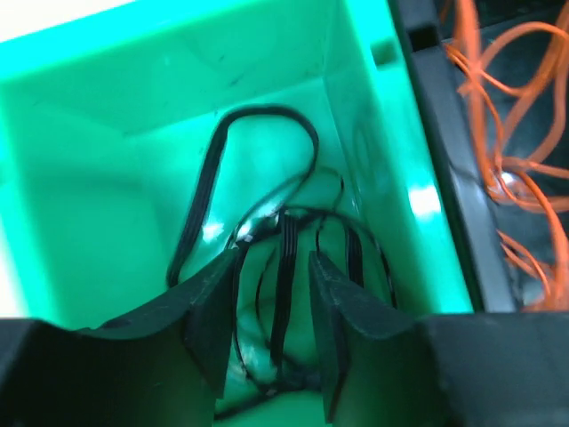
**What's the depth to pixel x=56, y=275? Reply in plain English.**
Depth: 100 millimeters.

**What's the depth to pixel x=188, y=47? Reply in plain English.**
Depth: 108 millimeters.

**What's the depth to pixel x=88, y=55? Reply in plain English.**
Depth: 99 millimeters.

**What's the depth to pixel x=195, y=121? Reply in plain English.**
Depth: 167 millimeters.

**What's the depth to pixel x=431, y=158? Reply in plain English.**
Depth: 92 millimeters.

**What's the depth to pixel x=412, y=232? Reply in plain English.**
Depth: 94 millimeters.

